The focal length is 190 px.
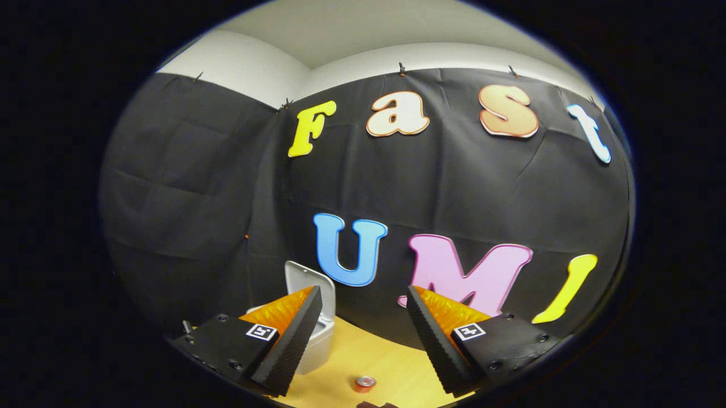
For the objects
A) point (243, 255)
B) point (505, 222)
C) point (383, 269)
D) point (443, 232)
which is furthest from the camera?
point (243, 255)

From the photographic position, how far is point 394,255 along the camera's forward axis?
1.609 feet

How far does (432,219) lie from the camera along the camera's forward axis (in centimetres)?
42.6

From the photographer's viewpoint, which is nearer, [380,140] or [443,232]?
[443,232]

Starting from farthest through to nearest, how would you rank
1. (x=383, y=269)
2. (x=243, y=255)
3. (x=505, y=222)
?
(x=243, y=255) > (x=383, y=269) > (x=505, y=222)

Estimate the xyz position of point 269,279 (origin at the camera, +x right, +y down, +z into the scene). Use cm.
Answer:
(-45.4, 38.0, 71.5)

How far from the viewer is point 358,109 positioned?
1.863ft

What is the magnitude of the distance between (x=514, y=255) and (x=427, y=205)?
0.27m

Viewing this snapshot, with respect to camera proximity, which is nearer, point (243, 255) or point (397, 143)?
point (397, 143)

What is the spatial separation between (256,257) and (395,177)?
72.4cm

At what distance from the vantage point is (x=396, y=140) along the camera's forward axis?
0.49 m

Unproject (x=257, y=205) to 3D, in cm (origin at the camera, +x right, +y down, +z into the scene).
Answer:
(-48.9, -1.6, 72.7)

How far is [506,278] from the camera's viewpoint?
305mm

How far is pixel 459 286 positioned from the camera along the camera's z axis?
37.7 centimetres

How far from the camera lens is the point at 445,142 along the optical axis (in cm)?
40.4

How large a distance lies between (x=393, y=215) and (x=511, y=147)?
380mm

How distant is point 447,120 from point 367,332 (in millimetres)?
885

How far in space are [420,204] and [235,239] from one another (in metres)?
0.78

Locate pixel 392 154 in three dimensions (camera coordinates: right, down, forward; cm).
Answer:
(7.8, -17.6, 49.6)

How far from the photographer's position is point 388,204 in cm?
50.0

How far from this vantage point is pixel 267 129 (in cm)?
75.9

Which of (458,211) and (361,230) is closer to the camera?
(458,211)

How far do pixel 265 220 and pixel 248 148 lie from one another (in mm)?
428
